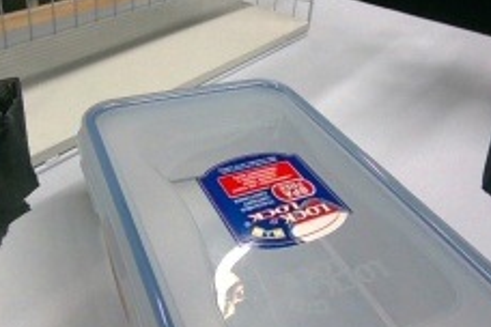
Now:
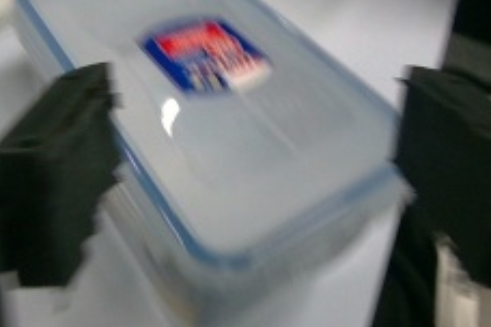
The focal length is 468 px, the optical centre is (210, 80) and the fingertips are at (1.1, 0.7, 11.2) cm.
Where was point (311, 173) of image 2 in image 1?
out of view
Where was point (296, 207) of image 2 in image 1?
out of view
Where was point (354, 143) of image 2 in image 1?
[462, 325]
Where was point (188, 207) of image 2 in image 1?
out of view
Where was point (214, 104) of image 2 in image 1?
[276, 264]
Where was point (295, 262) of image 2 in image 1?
out of view
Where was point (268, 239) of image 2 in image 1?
out of view
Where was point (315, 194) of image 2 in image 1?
out of view
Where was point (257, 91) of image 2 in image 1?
[330, 248]
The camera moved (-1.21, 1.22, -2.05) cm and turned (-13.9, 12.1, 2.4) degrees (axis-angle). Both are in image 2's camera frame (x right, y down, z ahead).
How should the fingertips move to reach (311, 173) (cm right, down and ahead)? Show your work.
Same point in image 1: out of view, so can't triangulate
Depth by eye ≈ 17.0 cm
Right of the camera = (x - centre x) * depth / focal length = (311 - 210) * 17.0 / 468 = 3.7 cm
Down from the camera = (y - centre y) * depth / focal length = (173 - 80) * 17.0 / 468 = 3.4 cm
From the fingertips = (right, down, depth) - fingertips = (3.7, 3.4, 17.0) - (1.1, 0.7, 11.2) = (2.6, 2.7, 5.8) cm
Would the fingertips close on that exact spot? no
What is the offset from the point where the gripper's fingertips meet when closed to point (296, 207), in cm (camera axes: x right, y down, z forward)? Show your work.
Same point in image 1: out of view, so can't triangulate
Depth by eye ≈ 15.7 cm
Right of the camera = (x - centre x) * depth / focal length = (296 - 210) * 15.7 / 468 = 2.9 cm
Down from the camera = (y - centre y) * depth / focal length = (207 - 80) * 15.7 / 468 = 4.3 cm
From the fingertips = (right, down, depth) - fingertips = (2.9, 4.3, 15.7) - (1.1, 0.7, 11.2) = (1.8, 3.6, 4.5) cm
Would the fingertips close on that exact spot? no
